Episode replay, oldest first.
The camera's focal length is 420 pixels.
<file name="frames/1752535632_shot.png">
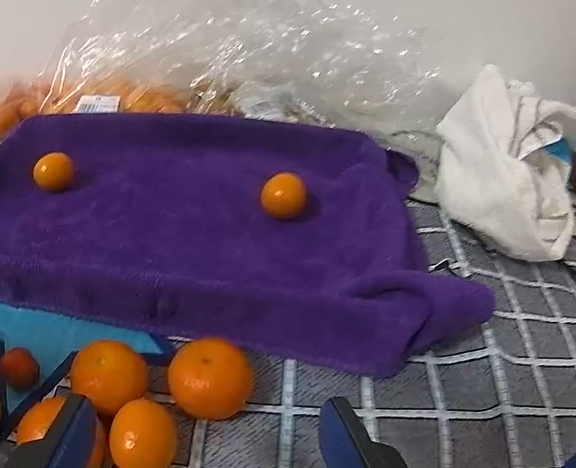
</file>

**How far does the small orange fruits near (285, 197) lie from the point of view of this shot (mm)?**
300

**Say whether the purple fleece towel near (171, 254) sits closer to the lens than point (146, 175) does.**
yes

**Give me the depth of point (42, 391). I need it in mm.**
188

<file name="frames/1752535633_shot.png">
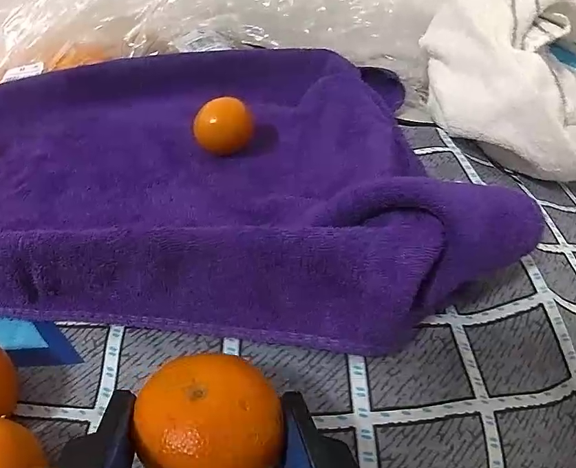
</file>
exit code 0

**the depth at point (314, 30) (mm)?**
358

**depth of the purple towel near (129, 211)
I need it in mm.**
192

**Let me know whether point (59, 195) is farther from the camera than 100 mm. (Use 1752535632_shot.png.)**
yes

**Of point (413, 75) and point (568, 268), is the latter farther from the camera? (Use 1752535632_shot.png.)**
no

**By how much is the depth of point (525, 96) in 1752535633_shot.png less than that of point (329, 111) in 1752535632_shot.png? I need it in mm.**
198

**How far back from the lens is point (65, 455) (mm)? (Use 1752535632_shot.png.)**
73

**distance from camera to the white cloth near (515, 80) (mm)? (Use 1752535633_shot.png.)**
210

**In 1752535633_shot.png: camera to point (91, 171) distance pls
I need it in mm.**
221

